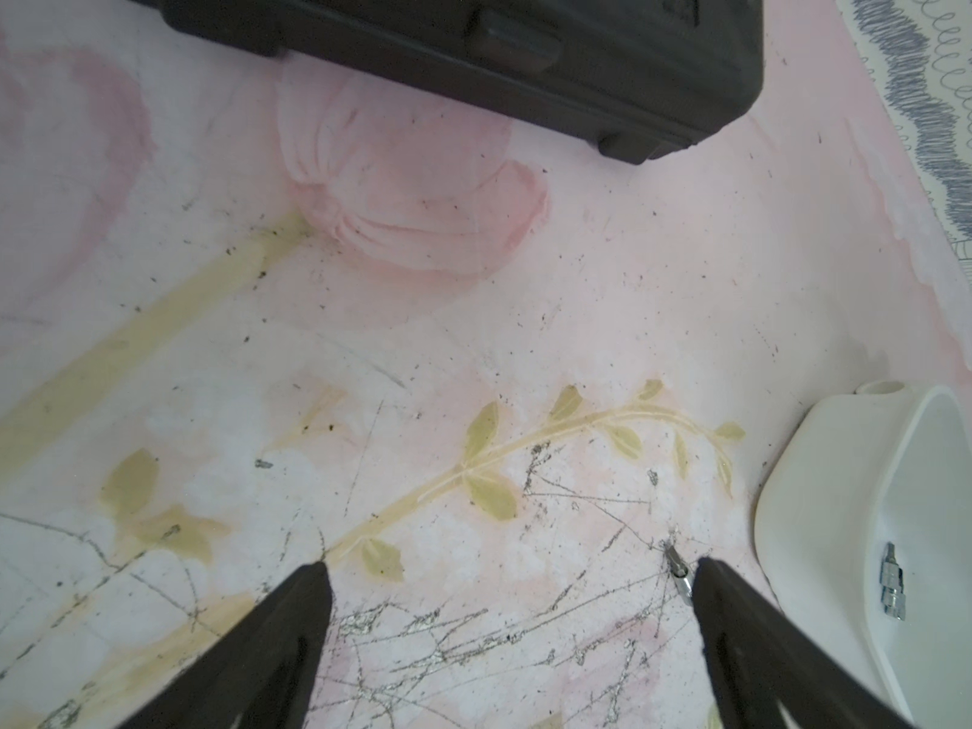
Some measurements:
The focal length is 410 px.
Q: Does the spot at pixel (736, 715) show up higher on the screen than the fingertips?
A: No.
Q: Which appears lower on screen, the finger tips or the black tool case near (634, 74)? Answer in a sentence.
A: The finger tips are lower in the image.
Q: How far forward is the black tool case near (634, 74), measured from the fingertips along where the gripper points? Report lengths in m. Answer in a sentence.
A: Along where the gripper points, the separation between its tips and the black tool case near (634, 74) is 0.111 meters.
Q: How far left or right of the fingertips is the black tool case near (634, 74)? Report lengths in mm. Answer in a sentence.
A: Measured left/right from the fingertips, the black tool case near (634, 74) sits 44 millimeters to the right.
